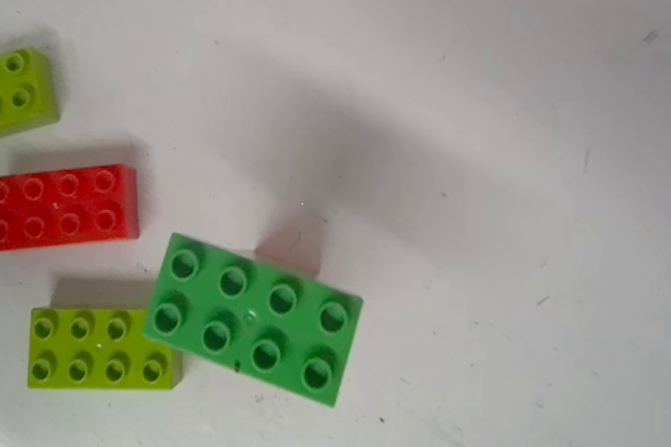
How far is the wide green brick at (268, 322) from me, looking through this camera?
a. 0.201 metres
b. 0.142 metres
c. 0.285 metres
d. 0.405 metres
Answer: a.
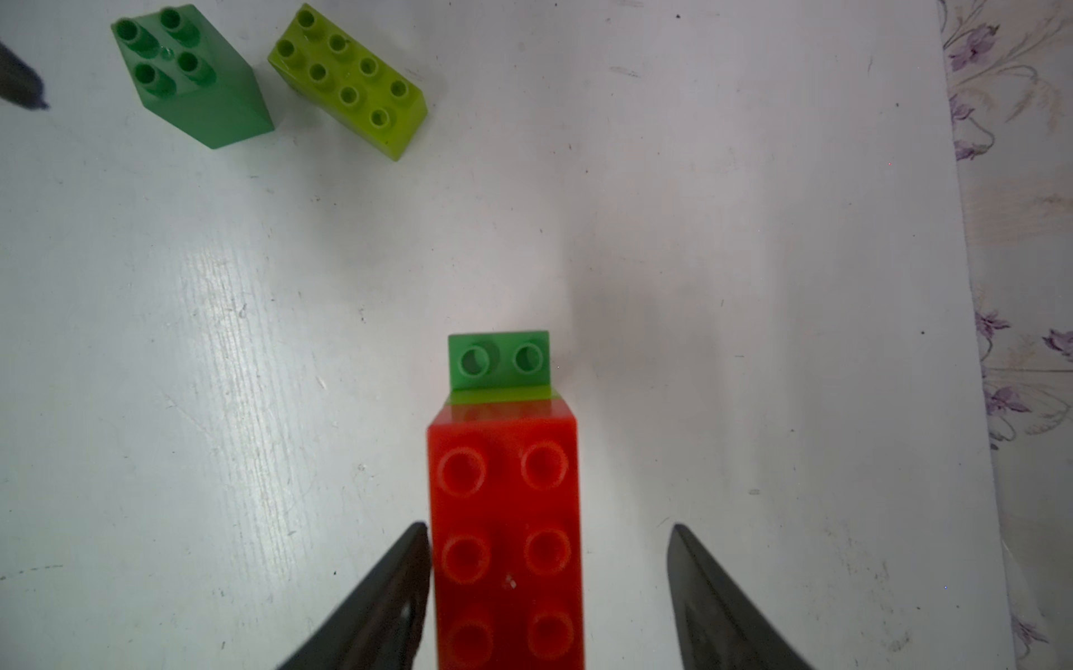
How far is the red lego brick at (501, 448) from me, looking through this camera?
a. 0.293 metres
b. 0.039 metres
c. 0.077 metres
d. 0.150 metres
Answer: c.
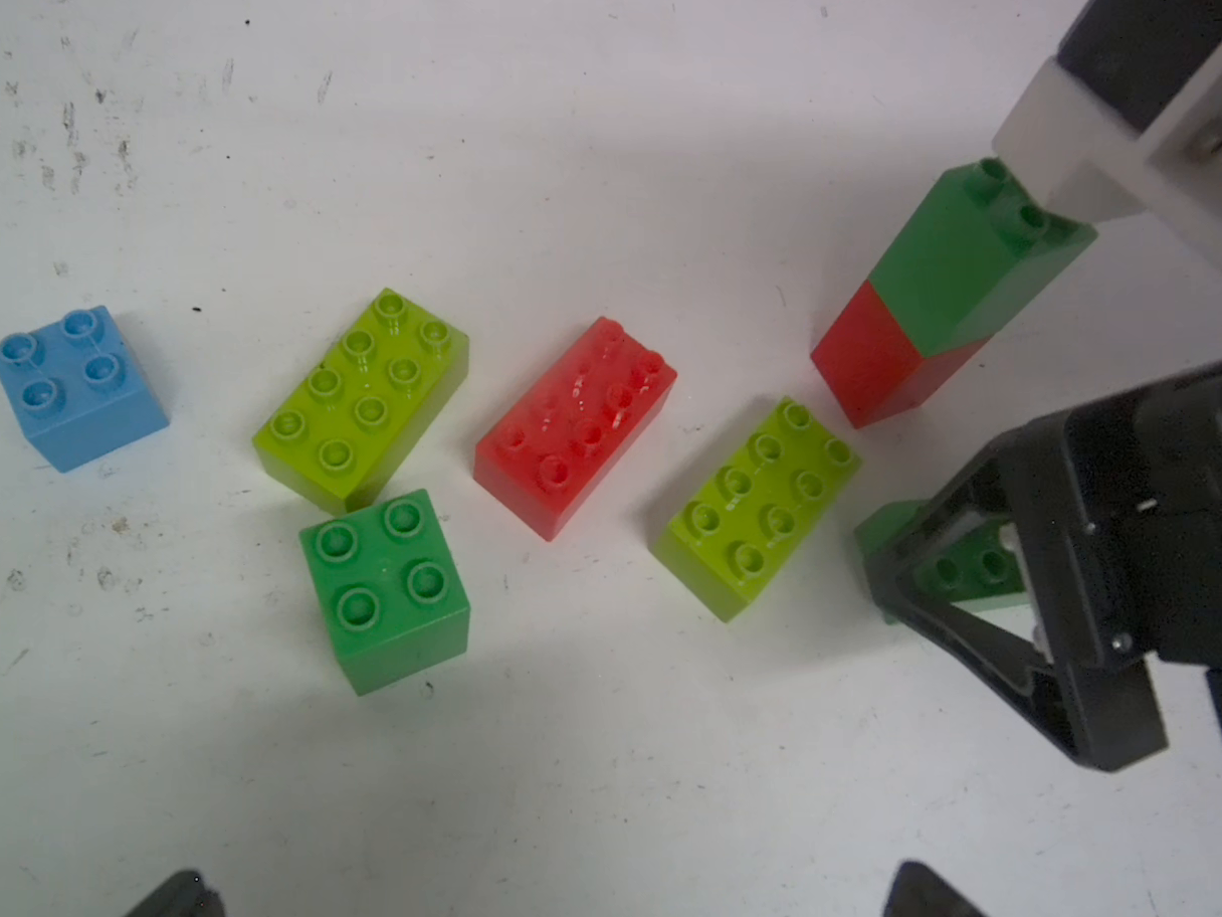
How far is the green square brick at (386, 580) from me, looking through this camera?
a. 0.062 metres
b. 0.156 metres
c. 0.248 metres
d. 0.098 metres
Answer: b.
